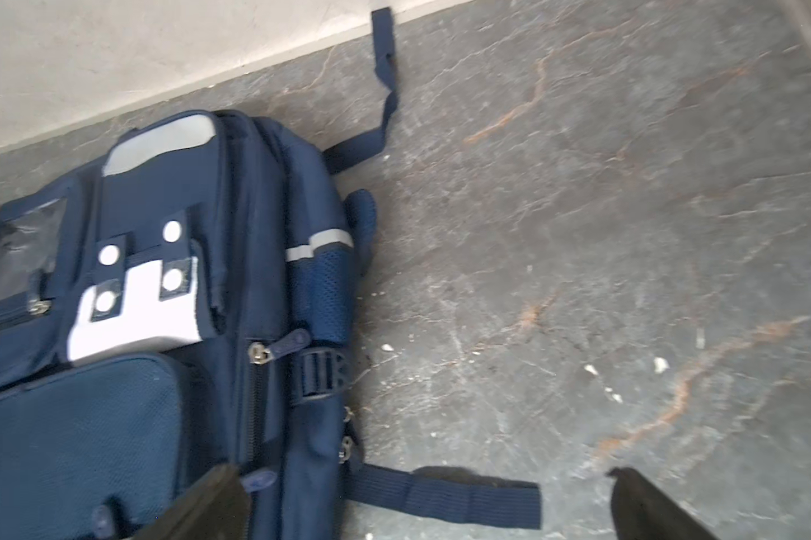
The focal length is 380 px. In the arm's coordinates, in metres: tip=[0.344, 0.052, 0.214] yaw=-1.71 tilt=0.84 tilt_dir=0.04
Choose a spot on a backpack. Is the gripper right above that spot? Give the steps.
Backpack: pixel (145, 344)
Spot straight below the gripper: (490, 443)
Error right in the picture ≈ -0.211 m
Error up in the picture ≈ 0.054 m
Picture right, in the arm's axes = (cos(yaw), sin(yaw)) = (cos(-1.71), sin(-1.71)) = (-0.139, -0.990)
Picture up, in the arm's axes = (-sin(yaw), cos(yaw)) = (0.990, -0.139)
Move = error right · picture right + error up · picture up = -0.211 · (-0.139, -0.990) + 0.054 · (0.990, -0.139) = (0.083, 0.201) m
Goal = tip + move = (0.344, 0.052) + (0.083, 0.201) = (0.427, 0.253) m
Length of the move = √(0.083² + 0.201²) = 0.217 m
Lined up (within 0.02 m)? 0.217 ≥ 0.02, so no
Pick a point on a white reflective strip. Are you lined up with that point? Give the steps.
White reflective strip: pixel (190, 130)
Spot straight below the gripper: (490, 443)
Error right in the picture ≈ -0.223 m
Error up in the picture ≈ 0.216 m
Picture right, in the arm's axes = (cos(yaw), sin(yaw)) = (cos(-1.71), sin(-1.71)) = (-0.139, -0.990)
Picture up, in the arm's axes = (-sin(yaw), cos(yaw)) = (0.990, -0.139)
Move = error right · picture right + error up · picture up = -0.223 · (-0.139, -0.990) + 0.216 · (0.990, -0.139) = (0.245, 0.191) m
Goal = tip + move = (0.344, 0.052) + (0.245, 0.191) = (0.589, 0.243) m
Length of the move = √(0.245² + 0.191²) = 0.311 m
Lined up (within 0.02 m)? 0.311 ≥ 0.02, so no
